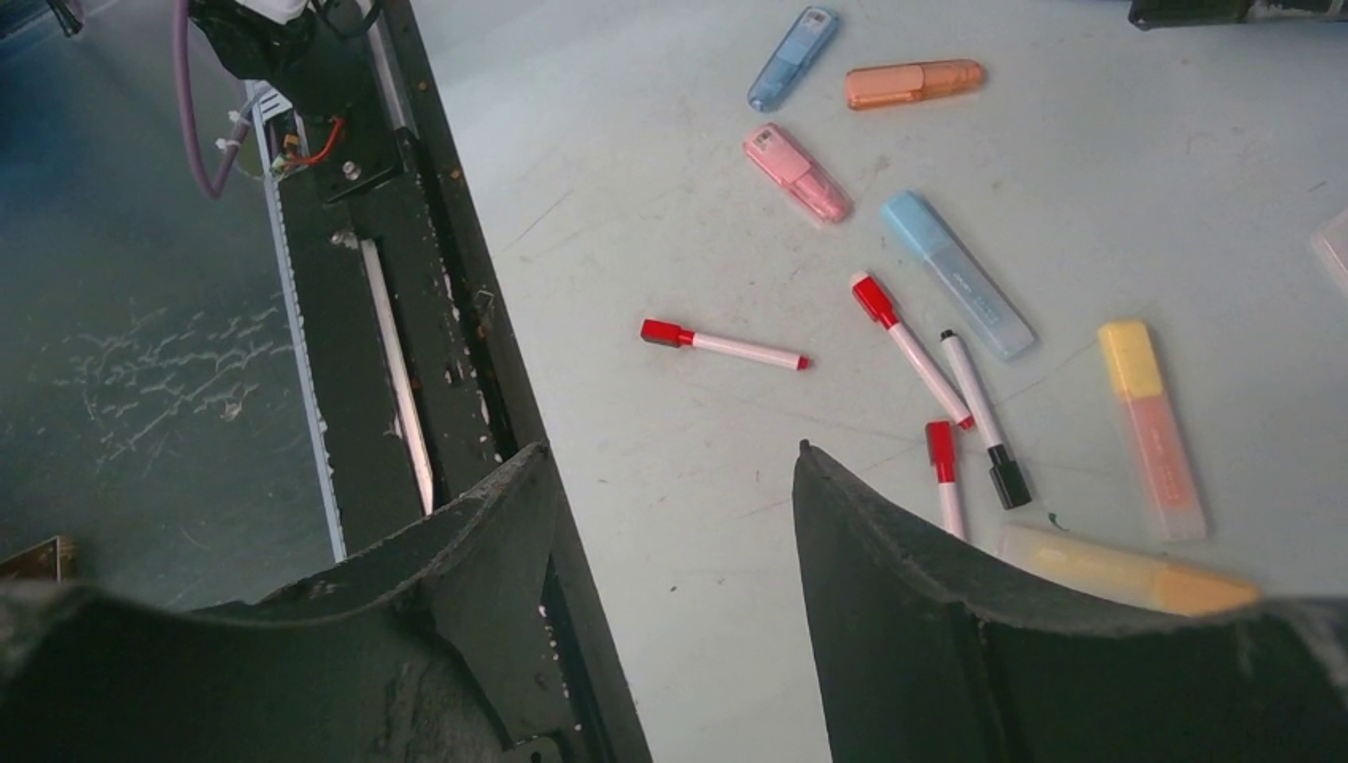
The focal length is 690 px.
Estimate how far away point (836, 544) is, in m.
0.107
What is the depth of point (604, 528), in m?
0.417
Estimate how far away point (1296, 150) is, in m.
0.386
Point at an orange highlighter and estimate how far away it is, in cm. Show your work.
Location: (905, 83)
Edge pixels: (846, 91), (985, 73)
Apparent size = √((985 - 846)² + (91 - 73)²) = 140 px
Actual size ≈ 8.6 cm
Distance = focal length · actual size / apparent size = 690 · 8.6 / 140 = 42.4 cm
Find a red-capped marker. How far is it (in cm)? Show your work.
Location: (662, 333)
Edge pixels: (643, 329), (809, 362)
Apparent size = √((809 - 643)² + (362 - 329)²) = 169 px
Actual size ≈ 10.5 cm
Distance = focal length · actual size / apparent size = 690 · 10.5 / 169 = 42.9 cm
